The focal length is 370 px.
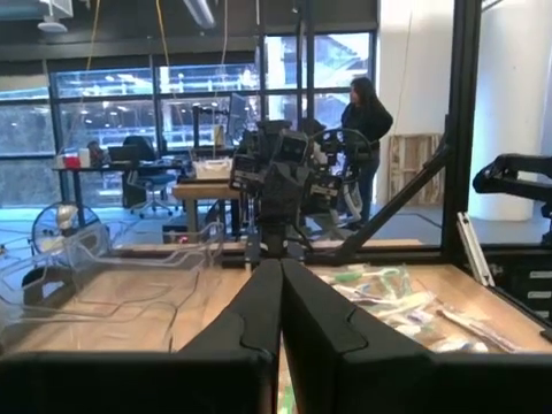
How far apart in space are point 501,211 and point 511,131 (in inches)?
32.64

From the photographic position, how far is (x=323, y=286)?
0.085 meters

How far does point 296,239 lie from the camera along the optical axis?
79.3 centimetres

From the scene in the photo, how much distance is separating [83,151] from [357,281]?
408.7 centimetres

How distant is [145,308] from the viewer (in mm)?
591

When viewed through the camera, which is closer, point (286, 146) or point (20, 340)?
point (20, 340)

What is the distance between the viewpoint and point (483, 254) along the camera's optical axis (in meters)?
0.787

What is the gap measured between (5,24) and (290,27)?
3357 millimetres

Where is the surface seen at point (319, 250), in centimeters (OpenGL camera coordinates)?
(9.1, -9.3, -80.7)

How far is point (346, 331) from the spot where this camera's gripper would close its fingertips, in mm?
46

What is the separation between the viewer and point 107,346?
47.7 cm

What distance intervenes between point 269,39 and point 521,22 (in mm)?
2540

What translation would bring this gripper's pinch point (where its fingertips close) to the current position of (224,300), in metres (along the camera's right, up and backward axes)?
(-0.089, -0.137, -0.511)

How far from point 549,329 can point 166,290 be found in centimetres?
58.4

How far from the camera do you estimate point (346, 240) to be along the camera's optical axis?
784 mm

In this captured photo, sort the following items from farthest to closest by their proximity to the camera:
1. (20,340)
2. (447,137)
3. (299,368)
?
1. (447,137)
2. (20,340)
3. (299,368)

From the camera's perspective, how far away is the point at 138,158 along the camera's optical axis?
3970mm

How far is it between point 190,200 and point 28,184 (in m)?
3.580

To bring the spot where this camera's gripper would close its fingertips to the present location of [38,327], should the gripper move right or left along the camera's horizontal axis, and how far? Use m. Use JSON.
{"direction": "left", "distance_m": 0.357}

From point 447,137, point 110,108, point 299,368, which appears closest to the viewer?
point 299,368

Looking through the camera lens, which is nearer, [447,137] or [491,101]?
[447,137]

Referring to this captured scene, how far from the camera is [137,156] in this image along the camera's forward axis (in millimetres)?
3971

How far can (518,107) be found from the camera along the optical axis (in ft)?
12.790

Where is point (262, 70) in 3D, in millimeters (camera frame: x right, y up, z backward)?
(-159, 1558, -4270)

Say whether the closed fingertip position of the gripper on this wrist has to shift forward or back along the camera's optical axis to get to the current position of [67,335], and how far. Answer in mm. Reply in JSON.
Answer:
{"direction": "forward", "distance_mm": 398}

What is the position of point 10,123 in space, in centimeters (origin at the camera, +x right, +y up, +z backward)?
(-328.8, 103.5, -437.6)
